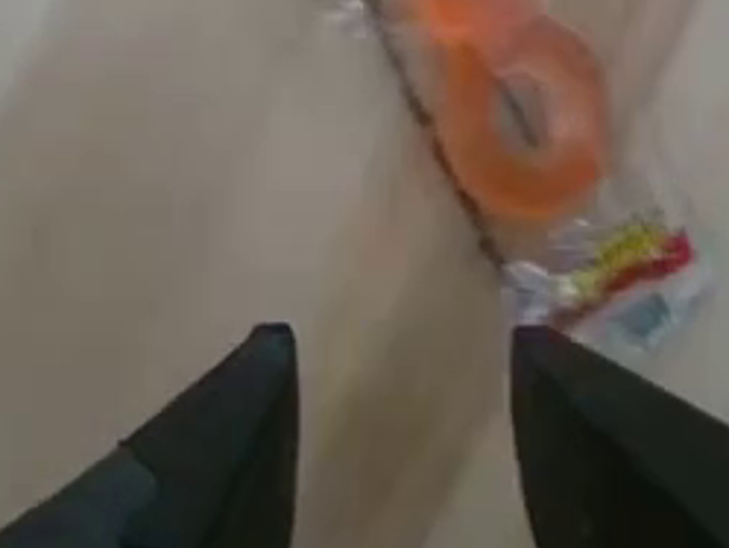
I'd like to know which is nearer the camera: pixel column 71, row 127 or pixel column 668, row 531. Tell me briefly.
Pixel column 668, row 531 is closer to the camera.

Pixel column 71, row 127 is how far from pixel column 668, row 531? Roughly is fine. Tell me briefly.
approx 3 inches

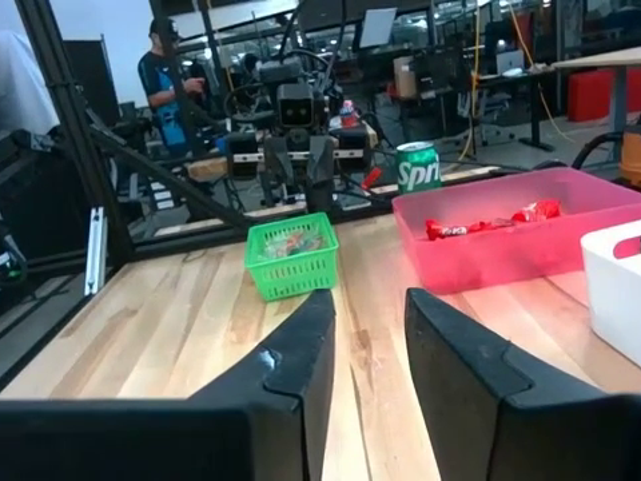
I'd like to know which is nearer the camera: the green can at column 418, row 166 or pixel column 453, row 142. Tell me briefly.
The green can at column 418, row 166 is closer to the camera.

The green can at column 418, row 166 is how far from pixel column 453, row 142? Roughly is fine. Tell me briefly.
approx 149 inches

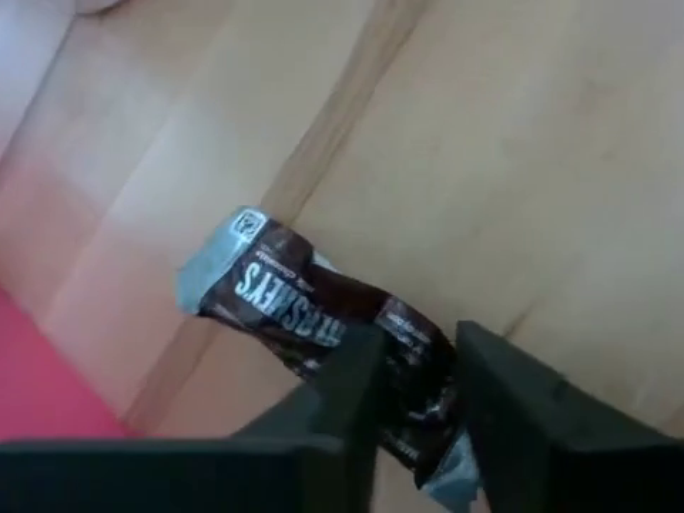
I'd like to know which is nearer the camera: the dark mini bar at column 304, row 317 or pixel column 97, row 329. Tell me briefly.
The dark mini bar at column 304, row 317 is closer to the camera.

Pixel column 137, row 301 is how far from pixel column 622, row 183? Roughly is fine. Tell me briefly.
approx 5 inches

